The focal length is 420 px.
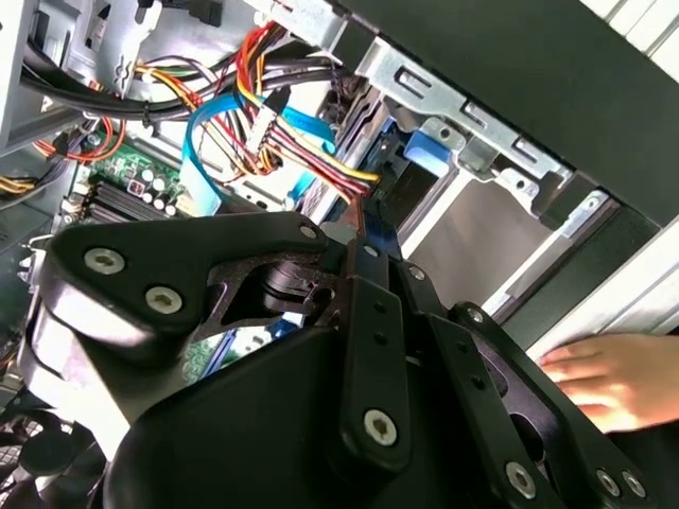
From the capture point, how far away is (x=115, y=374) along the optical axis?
0.220ft

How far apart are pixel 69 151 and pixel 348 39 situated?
22.3 centimetres

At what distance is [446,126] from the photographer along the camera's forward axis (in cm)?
14.6

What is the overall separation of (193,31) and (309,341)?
0.856 feet

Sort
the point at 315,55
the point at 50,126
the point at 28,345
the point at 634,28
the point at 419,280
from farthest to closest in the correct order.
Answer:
1. the point at 634,28
2. the point at 50,126
3. the point at 315,55
4. the point at 419,280
5. the point at 28,345

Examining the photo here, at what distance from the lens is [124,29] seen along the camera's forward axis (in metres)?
0.22

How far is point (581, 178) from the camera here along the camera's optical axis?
144 mm

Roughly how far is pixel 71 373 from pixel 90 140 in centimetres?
27.3

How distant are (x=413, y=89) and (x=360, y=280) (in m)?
0.07

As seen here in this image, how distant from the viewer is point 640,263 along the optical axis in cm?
35.7

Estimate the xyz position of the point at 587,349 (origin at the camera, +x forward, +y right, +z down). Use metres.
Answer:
(0.382, 0.229, 0.089)

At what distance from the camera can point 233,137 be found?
23.1 cm

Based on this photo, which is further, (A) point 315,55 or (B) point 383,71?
(A) point 315,55

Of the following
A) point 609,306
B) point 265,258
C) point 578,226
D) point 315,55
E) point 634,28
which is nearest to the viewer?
point 265,258

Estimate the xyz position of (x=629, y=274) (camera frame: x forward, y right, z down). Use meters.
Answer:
(0.362, 0.254, 0.019)

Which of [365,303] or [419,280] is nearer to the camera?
[365,303]

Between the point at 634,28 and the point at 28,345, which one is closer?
the point at 28,345

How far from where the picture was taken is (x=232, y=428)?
0.202ft

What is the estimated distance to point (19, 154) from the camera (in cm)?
30.8

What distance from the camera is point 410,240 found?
0.572 feet

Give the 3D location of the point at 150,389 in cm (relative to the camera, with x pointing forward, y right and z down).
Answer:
(6.8, -3.1, 2.3)

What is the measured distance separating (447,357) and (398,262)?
0.05 m

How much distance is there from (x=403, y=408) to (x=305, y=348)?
23mm
